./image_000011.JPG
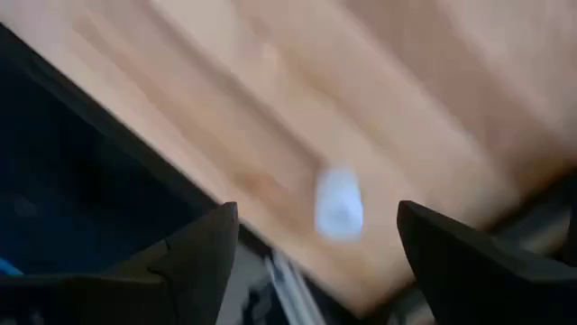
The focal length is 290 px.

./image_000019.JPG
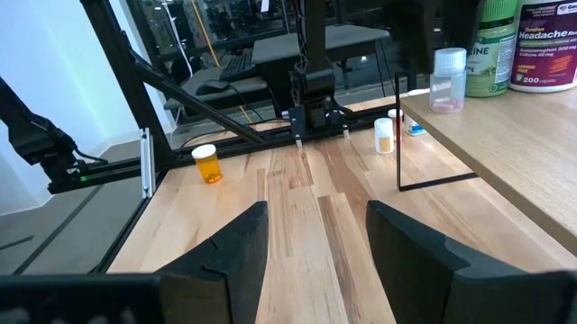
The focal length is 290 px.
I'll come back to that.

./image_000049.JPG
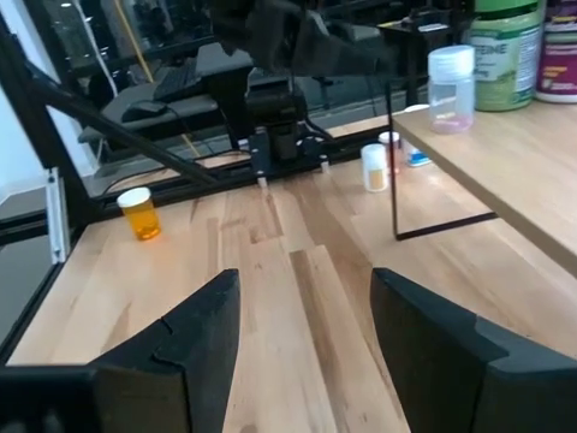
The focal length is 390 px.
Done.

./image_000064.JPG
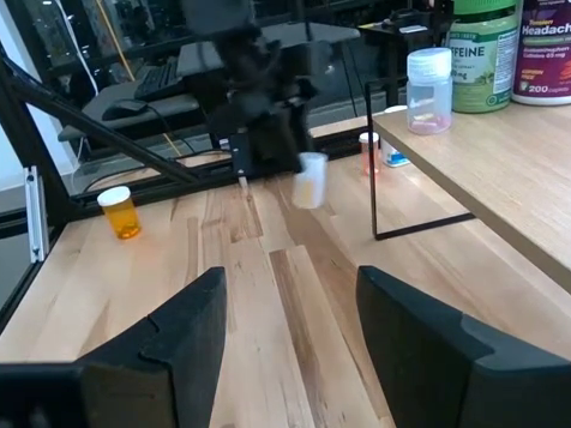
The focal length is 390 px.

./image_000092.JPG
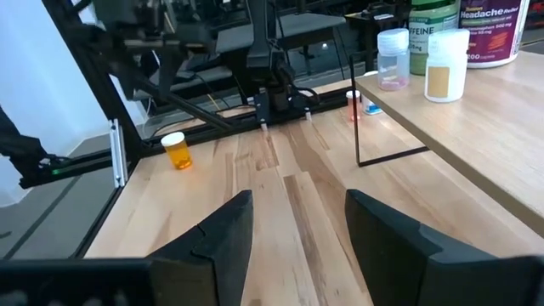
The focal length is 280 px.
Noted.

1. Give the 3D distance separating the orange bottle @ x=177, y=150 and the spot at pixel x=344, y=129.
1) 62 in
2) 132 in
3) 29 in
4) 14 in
4
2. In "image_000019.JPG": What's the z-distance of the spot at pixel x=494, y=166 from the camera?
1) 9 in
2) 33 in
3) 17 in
1
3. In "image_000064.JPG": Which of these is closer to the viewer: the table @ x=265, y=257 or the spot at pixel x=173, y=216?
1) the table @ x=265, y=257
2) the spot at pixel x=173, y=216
1
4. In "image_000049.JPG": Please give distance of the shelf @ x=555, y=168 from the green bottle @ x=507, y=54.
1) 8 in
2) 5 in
2
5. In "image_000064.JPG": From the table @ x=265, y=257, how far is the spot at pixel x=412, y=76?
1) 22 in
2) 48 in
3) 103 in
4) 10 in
4
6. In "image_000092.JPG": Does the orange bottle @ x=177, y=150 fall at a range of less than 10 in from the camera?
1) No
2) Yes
1
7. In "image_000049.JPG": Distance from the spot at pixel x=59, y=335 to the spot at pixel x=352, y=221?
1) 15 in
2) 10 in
1
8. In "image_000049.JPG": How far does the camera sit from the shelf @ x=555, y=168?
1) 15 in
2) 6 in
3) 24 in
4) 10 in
4
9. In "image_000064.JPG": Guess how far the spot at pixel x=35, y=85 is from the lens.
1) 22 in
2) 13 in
1
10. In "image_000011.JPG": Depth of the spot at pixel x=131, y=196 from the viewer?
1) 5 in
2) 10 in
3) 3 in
2
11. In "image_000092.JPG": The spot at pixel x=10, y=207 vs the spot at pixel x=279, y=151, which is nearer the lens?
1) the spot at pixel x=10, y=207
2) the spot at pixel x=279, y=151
2
